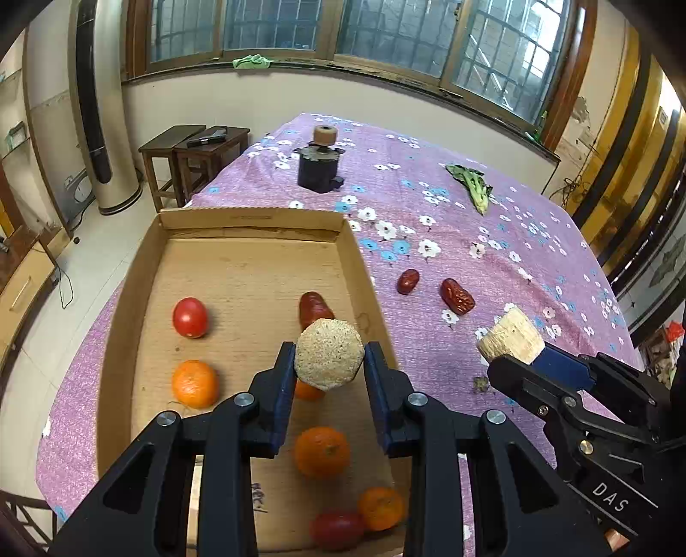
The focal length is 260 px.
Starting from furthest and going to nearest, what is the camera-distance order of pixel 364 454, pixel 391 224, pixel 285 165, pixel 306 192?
pixel 285 165 → pixel 306 192 → pixel 391 224 → pixel 364 454

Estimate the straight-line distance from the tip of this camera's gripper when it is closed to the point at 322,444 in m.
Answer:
0.063

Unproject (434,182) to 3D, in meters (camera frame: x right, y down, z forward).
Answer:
(0.204, -0.192, 0.461)

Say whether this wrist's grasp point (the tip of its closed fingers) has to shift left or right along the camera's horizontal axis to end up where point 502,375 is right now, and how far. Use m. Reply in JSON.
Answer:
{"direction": "right", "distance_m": 0.085}

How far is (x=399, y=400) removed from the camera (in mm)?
79

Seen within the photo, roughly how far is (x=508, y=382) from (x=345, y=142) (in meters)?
0.545

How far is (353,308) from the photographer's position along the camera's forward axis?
245 millimetres

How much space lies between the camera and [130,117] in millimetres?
1169

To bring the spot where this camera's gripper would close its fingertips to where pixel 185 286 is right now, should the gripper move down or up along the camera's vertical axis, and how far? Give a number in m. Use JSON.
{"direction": "up", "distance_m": 0.030}

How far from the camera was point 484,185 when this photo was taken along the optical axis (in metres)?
0.455

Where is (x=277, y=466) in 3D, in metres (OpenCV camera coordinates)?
(-0.035, 0.124, 0.143)

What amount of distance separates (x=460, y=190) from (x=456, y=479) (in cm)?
53.4

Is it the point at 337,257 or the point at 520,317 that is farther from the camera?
the point at 337,257

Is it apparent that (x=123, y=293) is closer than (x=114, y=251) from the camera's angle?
Yes

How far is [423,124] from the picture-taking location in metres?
1.082

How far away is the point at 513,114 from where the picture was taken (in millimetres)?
957

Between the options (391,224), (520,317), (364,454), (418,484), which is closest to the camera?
(418,484)

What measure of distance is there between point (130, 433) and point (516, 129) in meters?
1.677

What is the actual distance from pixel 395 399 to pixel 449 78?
1.493 m

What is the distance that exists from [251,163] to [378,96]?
1032 mm

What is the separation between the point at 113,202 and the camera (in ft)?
4.229

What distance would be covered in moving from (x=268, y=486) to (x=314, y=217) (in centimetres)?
24.5

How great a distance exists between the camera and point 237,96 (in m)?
1.110

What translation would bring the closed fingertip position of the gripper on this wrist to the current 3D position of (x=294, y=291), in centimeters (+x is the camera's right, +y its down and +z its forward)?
(-3.2, -2.6, 11.2)

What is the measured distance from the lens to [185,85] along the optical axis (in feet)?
3.443

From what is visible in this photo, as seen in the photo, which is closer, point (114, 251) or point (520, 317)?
point (520, 317)

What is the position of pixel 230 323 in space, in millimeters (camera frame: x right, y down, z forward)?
(-82, 35, 206)
